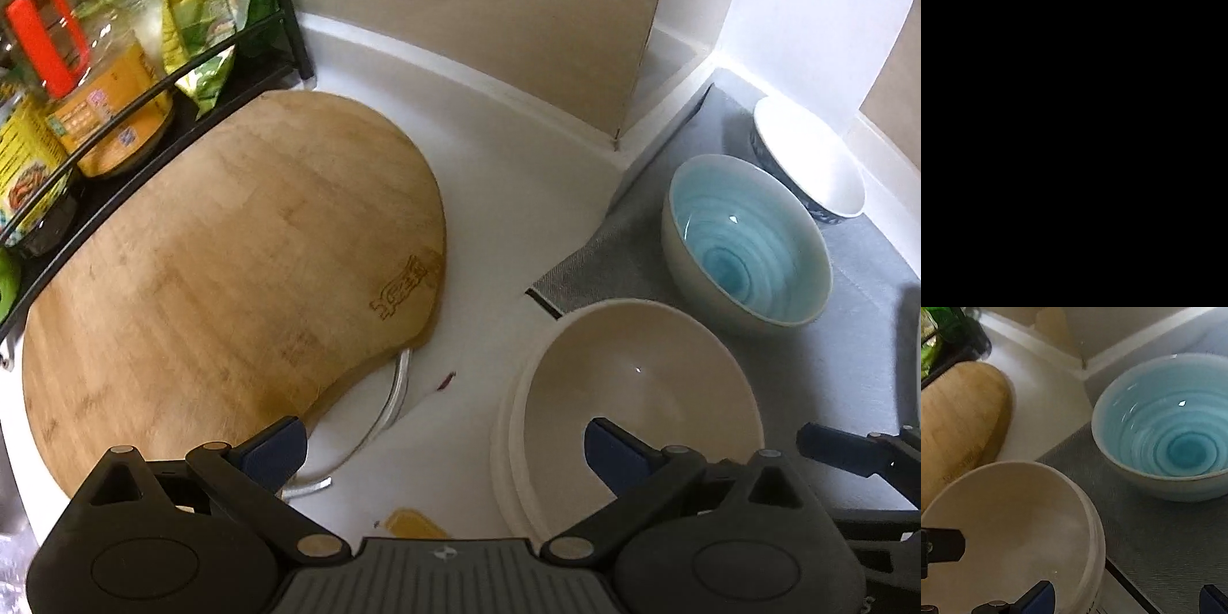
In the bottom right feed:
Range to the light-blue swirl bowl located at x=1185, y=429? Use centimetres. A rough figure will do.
It's about 24 centimetres away.
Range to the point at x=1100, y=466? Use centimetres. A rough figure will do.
It's about 25 centimetres away.
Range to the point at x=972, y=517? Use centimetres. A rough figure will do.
It's about 18 centimetres away.
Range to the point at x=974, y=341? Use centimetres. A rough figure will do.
It's about 47 centimetres away.
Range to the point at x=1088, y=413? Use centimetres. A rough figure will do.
It's about 28 centimetres away.
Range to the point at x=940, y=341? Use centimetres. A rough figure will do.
It's about 45 centimetres away.
